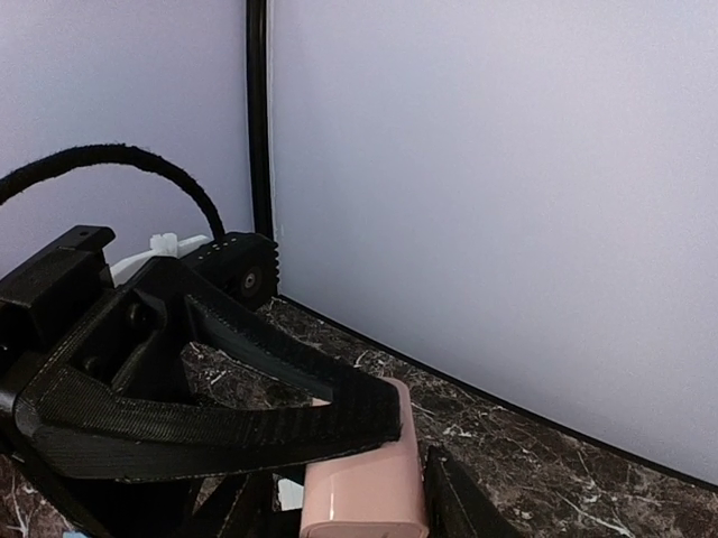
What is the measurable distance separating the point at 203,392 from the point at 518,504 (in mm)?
503

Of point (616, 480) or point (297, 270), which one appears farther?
point (297, 270)

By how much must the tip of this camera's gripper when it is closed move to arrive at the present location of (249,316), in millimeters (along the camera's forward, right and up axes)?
(5, -26, 40)

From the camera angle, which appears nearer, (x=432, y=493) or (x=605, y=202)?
(x=432, y=493)

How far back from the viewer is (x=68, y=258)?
0.082 metres

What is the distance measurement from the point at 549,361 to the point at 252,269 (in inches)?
20.38

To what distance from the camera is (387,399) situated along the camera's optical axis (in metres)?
0.086

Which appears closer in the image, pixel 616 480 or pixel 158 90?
pixel 616 480

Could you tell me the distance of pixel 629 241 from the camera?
0.399 metres

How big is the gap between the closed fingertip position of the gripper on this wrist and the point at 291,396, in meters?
0.530

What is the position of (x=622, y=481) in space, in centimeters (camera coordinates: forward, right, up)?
(40.7, 40.4, -31.2)

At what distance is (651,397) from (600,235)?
0.265m

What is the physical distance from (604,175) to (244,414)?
491 mm

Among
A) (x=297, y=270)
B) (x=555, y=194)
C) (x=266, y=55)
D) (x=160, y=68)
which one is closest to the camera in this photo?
(x=555, y=194)

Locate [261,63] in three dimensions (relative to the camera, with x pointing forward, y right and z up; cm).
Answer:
(67.9, -17.2, 41.2)

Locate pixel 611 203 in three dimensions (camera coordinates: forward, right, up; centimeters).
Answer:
(40.0, 33.1, 8.3)

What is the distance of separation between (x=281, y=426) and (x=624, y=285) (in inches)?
20.25

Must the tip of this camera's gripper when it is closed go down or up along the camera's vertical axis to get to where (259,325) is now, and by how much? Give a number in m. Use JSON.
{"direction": "up", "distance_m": 0.037}

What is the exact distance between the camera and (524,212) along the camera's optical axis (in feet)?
1.585

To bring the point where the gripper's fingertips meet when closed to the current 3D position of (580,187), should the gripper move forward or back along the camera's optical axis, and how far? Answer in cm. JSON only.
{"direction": "forward", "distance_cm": 32.8}

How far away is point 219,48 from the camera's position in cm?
62.0

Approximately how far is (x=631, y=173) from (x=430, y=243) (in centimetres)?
32.3

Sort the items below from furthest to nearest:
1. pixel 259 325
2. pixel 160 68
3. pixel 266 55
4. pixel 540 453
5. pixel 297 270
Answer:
pixel 297 270
pixel 266 55
pixel 160 68
pixel 540 453
pixel 259 325

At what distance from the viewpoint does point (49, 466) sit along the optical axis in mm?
60

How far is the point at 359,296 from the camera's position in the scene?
0.742 m

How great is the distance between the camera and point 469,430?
0.527m

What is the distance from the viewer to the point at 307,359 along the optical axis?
0.092 m
